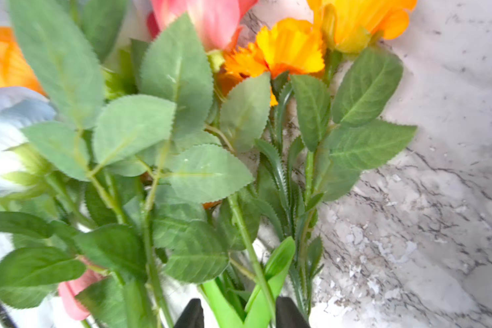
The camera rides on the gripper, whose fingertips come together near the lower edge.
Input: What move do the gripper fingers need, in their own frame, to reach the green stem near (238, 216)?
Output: 1 mm to the right, 11 mm up and 53 mm forward
